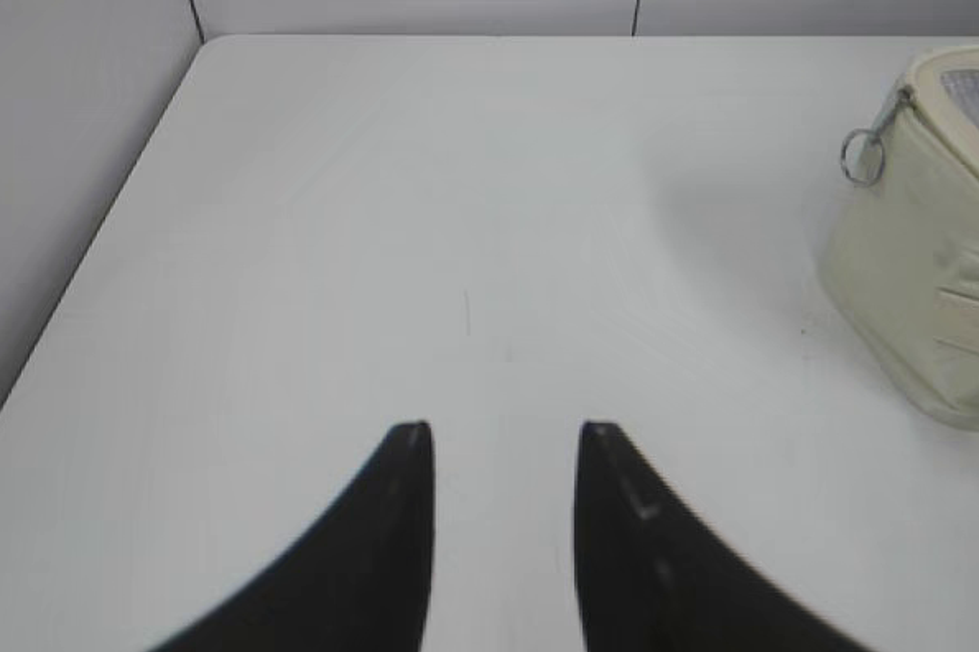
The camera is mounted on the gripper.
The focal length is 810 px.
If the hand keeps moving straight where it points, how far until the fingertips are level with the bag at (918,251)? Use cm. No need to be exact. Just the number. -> 27
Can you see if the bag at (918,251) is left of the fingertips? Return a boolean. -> False
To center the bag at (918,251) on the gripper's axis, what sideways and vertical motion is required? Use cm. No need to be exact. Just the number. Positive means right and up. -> [21, -6]
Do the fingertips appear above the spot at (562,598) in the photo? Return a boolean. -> True
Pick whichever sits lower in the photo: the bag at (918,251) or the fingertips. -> The fingertips
